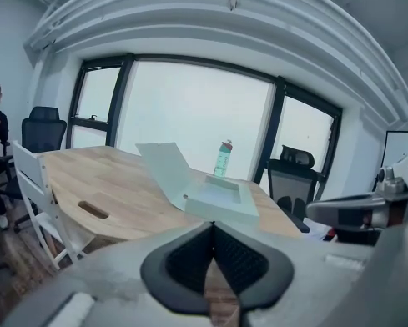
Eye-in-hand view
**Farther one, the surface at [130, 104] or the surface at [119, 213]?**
the surface at [130, 104]

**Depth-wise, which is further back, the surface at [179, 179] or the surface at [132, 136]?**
the surface at [132, 136]

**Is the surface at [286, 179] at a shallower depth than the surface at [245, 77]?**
yes

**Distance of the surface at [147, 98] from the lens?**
120.4 cm

